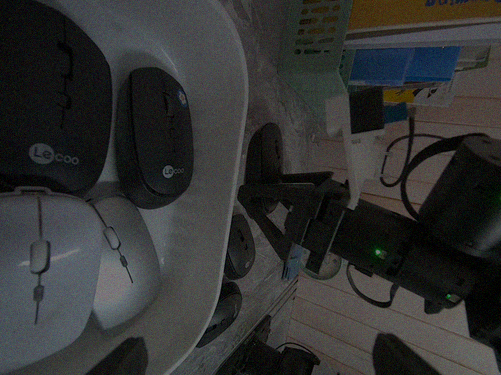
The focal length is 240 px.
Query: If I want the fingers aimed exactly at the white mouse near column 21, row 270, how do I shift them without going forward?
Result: left 10.3cm; up 1.8cm
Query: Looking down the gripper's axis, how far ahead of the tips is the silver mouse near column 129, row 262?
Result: roughly 7.8cm
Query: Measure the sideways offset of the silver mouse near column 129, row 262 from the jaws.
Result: left 9.5cm
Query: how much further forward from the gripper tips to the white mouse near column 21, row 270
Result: roughly 1.9cm
